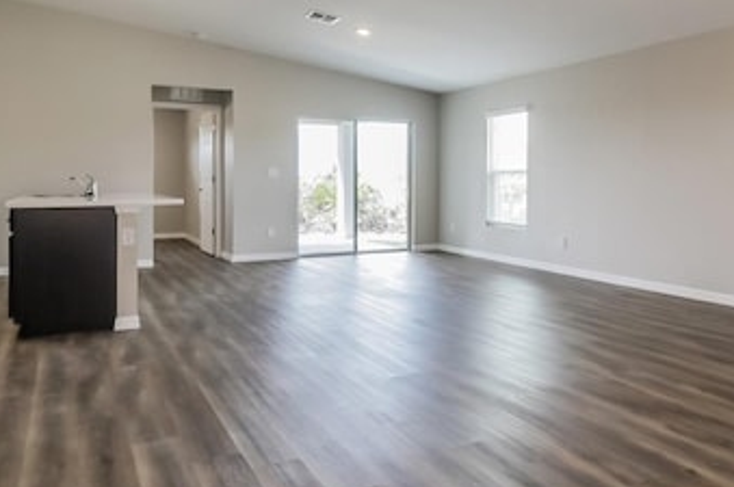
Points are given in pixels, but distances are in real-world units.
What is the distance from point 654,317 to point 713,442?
251 cm

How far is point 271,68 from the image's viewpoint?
8906 mm

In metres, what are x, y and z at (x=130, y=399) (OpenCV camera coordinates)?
(-1.16, 0.77, 3.58)

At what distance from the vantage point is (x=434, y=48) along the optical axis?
710 centimetres

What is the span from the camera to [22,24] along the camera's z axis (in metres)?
7.79

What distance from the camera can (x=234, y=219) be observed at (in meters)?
8.89

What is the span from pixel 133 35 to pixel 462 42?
13.7 ft

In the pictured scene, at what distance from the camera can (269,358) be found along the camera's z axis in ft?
13.9

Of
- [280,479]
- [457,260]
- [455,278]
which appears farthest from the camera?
[457,260]

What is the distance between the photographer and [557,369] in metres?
3.79

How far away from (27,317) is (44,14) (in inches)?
177

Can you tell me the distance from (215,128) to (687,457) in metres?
8.19

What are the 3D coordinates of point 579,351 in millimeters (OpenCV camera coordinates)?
(1380, 695, 4121)

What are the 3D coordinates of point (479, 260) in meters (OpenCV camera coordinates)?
(1.55, 0.22, 8.70)

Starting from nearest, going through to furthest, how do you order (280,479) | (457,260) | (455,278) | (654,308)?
(280,479) → (654,308) → (455,278) → (457,260)

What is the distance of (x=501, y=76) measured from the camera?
811cm

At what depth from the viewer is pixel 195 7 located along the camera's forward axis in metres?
6.88

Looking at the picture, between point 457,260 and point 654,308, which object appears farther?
point 457,260

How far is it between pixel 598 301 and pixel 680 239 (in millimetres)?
1031

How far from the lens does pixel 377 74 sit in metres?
9.05

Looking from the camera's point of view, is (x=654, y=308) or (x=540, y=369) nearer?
(x=540, y=369)

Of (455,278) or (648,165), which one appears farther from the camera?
(455,278)

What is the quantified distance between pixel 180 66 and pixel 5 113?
1962 mm
